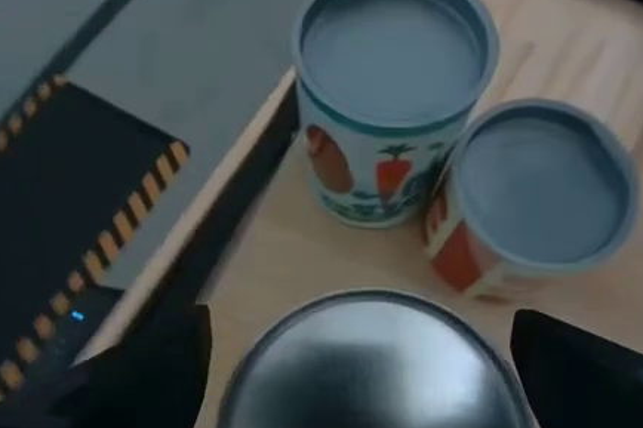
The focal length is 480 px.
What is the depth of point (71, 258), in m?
1.273
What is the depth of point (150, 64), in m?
1.500
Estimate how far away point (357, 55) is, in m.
0.159
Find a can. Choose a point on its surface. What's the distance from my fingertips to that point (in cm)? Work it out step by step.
Where the fingertips would meet: at (373, 335), depth ≈ 11.0 cm
Can: at (393, 37), depth ≈ 16.1 cm
Forward = object depth - fingertip depth = 16.1 - 11.0 = 5.1 cm
Right of the fingertips ≈ 1.2 cm
Down from the fingertips ≈ -9.1 cm
Total distance = √(forward² + right² + down²) = √(5.1² + 1.2² + (-9.1)²) = 10.5 cm
